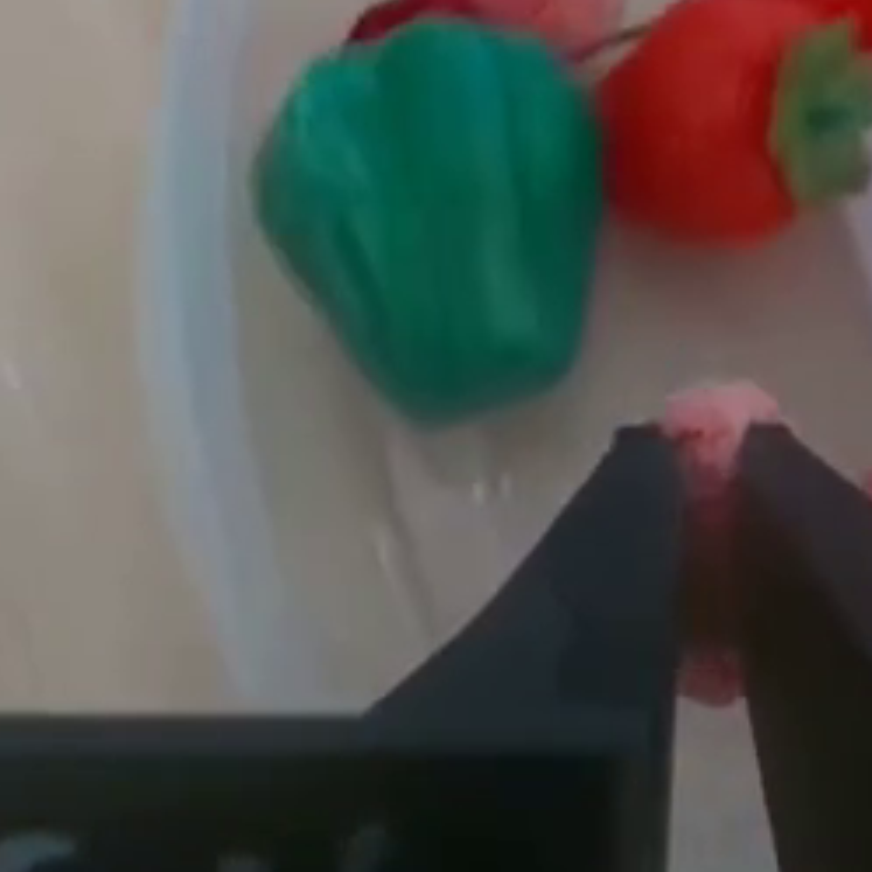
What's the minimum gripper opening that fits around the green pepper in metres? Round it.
0.04 meters.
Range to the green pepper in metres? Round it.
0.15 meters.
